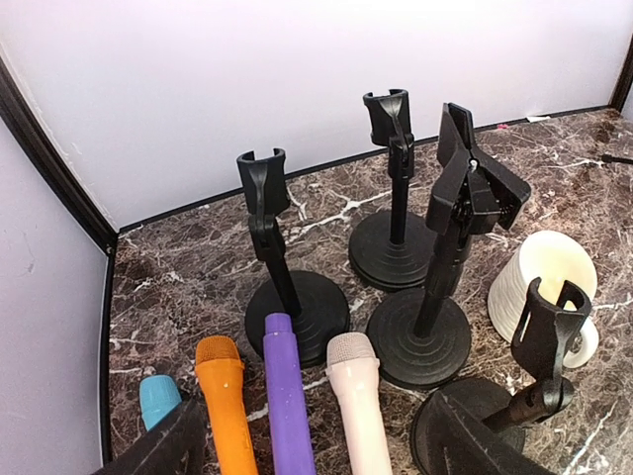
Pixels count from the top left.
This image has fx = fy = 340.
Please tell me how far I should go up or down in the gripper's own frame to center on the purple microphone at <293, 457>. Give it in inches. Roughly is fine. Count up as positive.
-7

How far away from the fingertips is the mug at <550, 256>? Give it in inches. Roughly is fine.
12

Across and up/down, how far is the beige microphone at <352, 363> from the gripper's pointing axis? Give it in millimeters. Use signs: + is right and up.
[34, -121]

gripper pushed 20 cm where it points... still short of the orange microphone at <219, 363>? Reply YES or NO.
NO.

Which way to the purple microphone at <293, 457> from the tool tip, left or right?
left

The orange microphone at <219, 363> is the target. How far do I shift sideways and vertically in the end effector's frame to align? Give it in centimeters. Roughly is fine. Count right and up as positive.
[-8, -13]

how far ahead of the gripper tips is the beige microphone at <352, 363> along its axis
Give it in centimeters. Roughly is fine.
15

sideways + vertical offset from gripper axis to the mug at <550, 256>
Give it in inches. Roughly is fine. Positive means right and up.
[10, -2]

